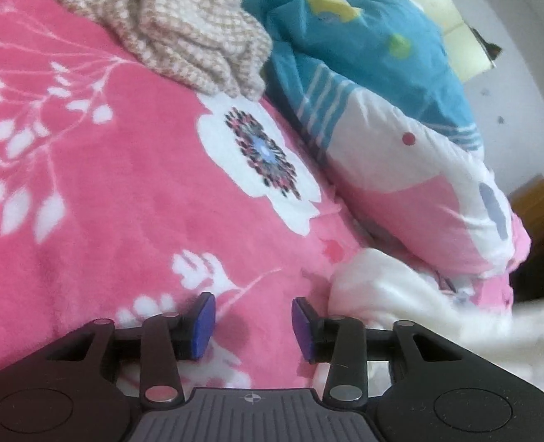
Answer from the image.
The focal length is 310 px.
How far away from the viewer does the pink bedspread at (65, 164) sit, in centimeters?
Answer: 12 centimeters
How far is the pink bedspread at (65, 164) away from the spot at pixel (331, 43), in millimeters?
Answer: 481 millimeters
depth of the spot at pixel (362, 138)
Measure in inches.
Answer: 18 inches
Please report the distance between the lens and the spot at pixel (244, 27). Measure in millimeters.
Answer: 305 millimeters
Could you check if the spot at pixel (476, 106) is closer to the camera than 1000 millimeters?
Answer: no
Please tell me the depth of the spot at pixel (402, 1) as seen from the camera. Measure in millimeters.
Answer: 454 millimeters
